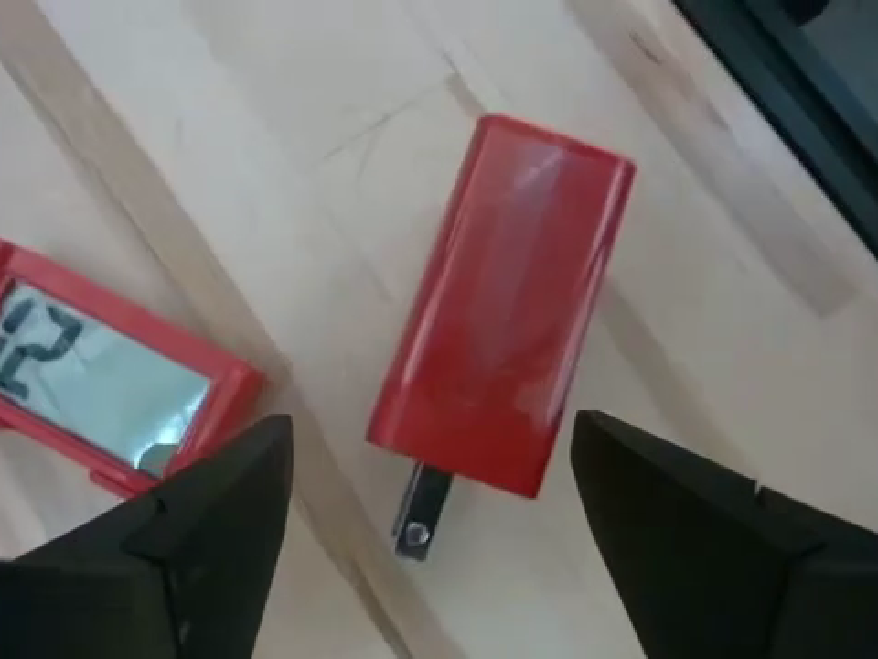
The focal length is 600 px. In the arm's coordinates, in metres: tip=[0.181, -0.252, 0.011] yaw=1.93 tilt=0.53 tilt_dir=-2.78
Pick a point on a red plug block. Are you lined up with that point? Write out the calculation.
Red plug block: pixel (502, 301)
Spot straight below the gripper: (441, 439)
Error right in the image: about 0.006 m
Error up in the image: about 0.019 m
Image right, in the arm's axes = (cos(yaw), sin(yaw)) = (cos(1.93), sin(1.93)) = (-0.352, 0.936)
Image up, in the arm's axes = (-sin(yaw), cos(yaw)) = (-0.936, -0.352)
Move = error right * image right + error up * image up = 0.006 * (-0.352, 0.936) + 0.019 * (-0.936, -0.352) = (-0.020, -0.001) m
Target = tip + move = (0.181, -0.252) + (-0.020, -0.001) = (0.161, -0.253) m
Length of the move = sqrt((-0.020)^2 + (-0.001)^2) = 0.02002 m
Lined up (within 0.02 m)? 0.02002 >= 0.02, so no
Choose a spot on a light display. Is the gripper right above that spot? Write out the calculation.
Light display: pixel (72, 367)
Spot straight below the gripper: (441, 439)
Error right in the image: about -0.075 m
Error up in the image: about 0.014 m
Image right, in the arm's axes = (cos(yaw), sin(yaw)) = (cos(1.93), sin(1.93)) = (-0.352, 0.936)
Image up, in the arm's axes = (-sin(yaw), cos(yaw)) = (-0.936, -0.352)
Move = error right * image right + error up * image up = -0.075 * (-0.352, 0.936) + 0.014 * (-0.936, -0.352) = (0.013, -0.075) m
Target = tip + move = (0.181, -0.252) + (0.013, -0.075) = (0.194, -0.327) m
Length of the move = sqrt(0.013^2 + (-0.075)^2) = 0.076 m
Lined up (within 0.02 m)? 0.076 >= 0.02, so no
